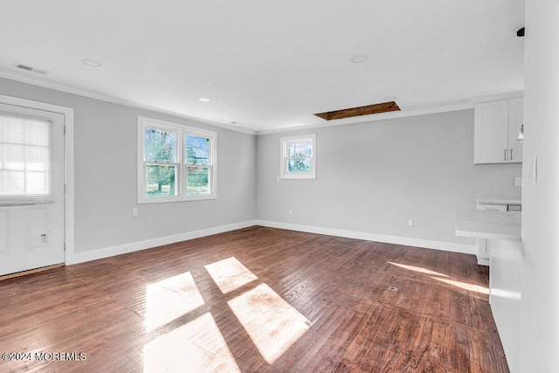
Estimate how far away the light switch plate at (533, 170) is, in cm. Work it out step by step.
Opposite edges: (533, 156), (532, 184)
Actual size ~ 12.8 cm
Size in the image = sqrt((533 - 532)**2 + (184 - 156)**2) = 28 px
Focal length ~ 250 px
Depth = focal length * actual size / size in the image = 250 * 12.8 / 28 = 114.3 cm
